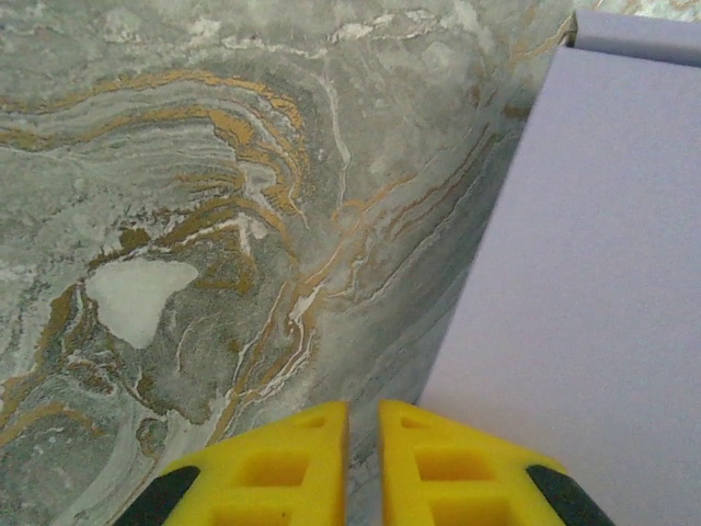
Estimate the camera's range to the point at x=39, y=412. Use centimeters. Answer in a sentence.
The depth of the point at x=39, y=412 is 8.9 cm.
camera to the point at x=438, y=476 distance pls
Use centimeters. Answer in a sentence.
Seen from the camera, the point at x=438, y=476 lies at a depth of 7.1 cm.
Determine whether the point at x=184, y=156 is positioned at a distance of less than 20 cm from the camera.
Yes.
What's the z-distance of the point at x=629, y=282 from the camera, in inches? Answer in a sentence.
The distance from the camera to the point at x=629, y=282 is 3.4 in.
